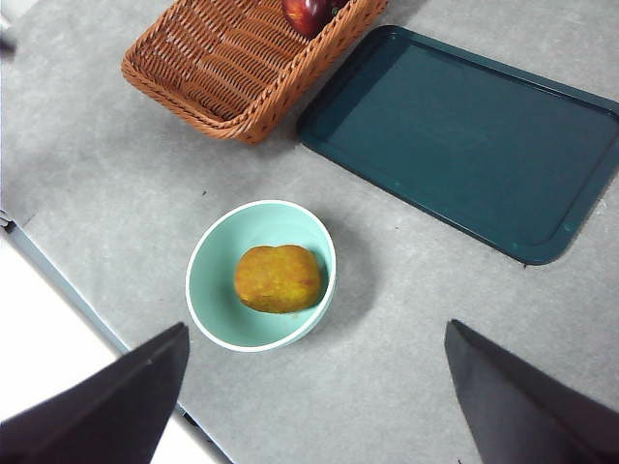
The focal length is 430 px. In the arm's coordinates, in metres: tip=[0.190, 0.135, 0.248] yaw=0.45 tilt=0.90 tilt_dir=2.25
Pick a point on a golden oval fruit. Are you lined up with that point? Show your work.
Golden oval fruit: at (278, 278)
Going straight down, the gripper lands at: (403, 416)
Gap right in the image ≈ -0.080 m
Gap up in the image ≈ 0.093 m
Image right, in the arm's axes = (cos(yaw), sin(yaw)) = (cos(0.45), sin(0.45)) = (0.900, 0.435)
Image up, in the arm's axes = (-sin(yaw), cos(yaw)) = (-0.435, 0.900)
Move = gap right × image right + gap up × image up = -0.080 × (0.900, 0.435) + 0.093 × (-0.435, 0.900) = (-0.112, 0.049) m
Goal = tip + move = (0.190, 0.135) + (-0.112, 0.049) = (0.078, 0.184) m
Length of the move = √((-0.112)² + 0.049²) = 0.122 m
Lined up (within 0.02 m)? 0.122 ≥ 0.02, so no
